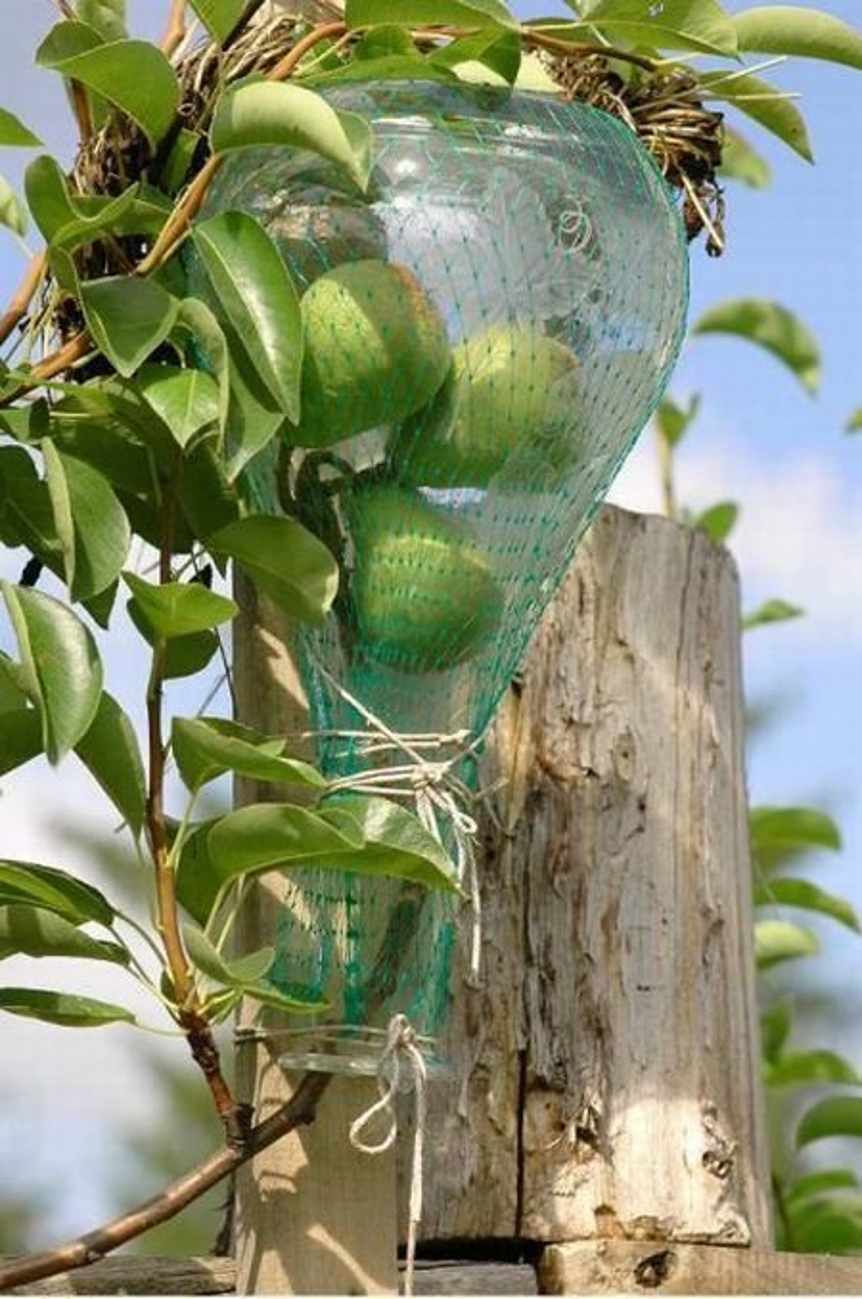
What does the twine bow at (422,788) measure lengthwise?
9.9 cm

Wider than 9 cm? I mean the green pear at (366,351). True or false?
False

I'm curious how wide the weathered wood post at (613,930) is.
9.0 cm

